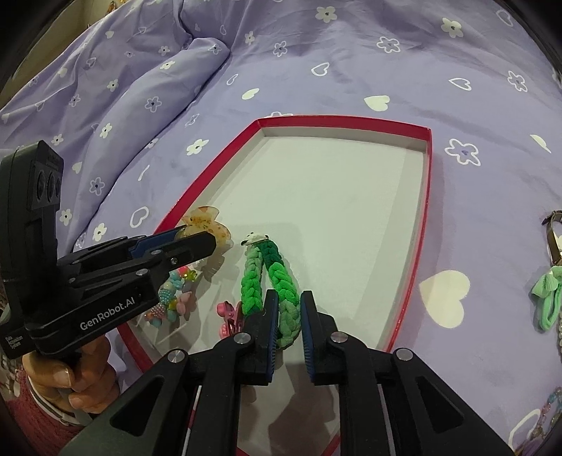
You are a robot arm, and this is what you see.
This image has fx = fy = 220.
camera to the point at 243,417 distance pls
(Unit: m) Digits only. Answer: 0.099
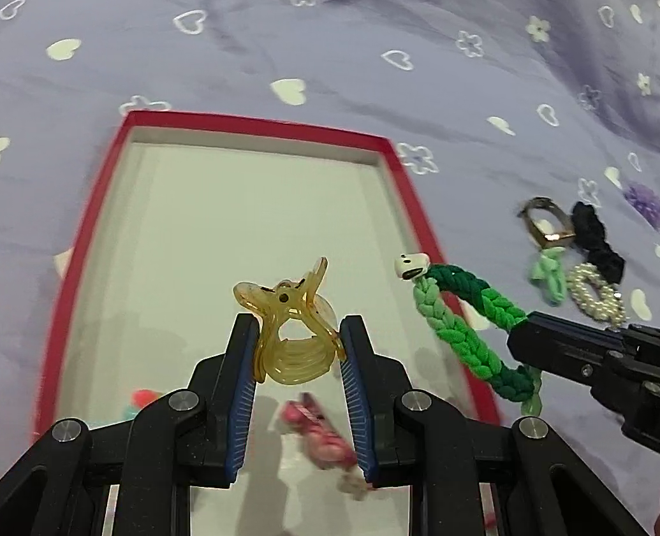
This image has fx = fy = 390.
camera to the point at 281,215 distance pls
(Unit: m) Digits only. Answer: 0.265
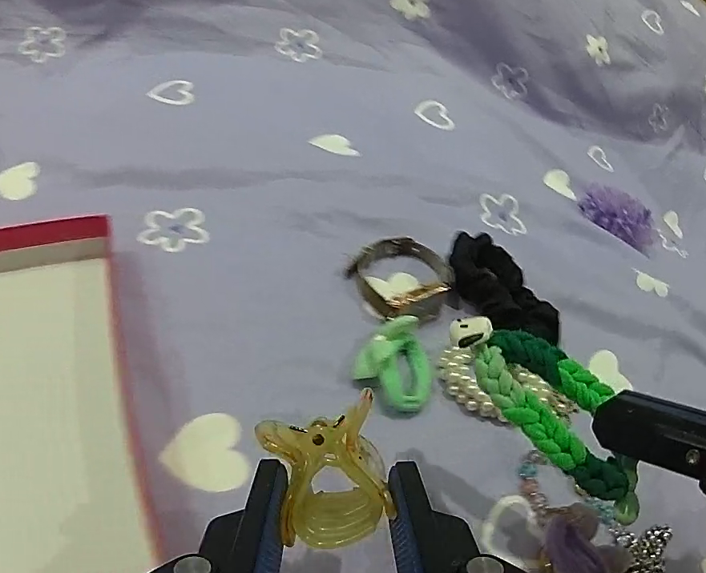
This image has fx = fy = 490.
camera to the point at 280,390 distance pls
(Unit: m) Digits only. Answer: 0.226
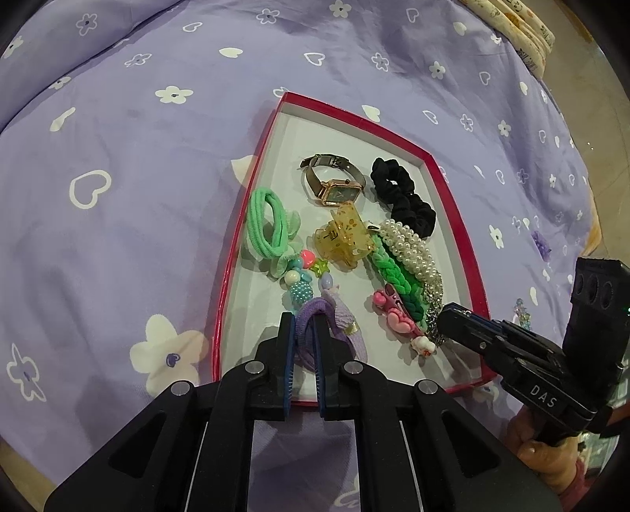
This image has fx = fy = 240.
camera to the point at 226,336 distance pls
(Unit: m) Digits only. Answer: 0.119
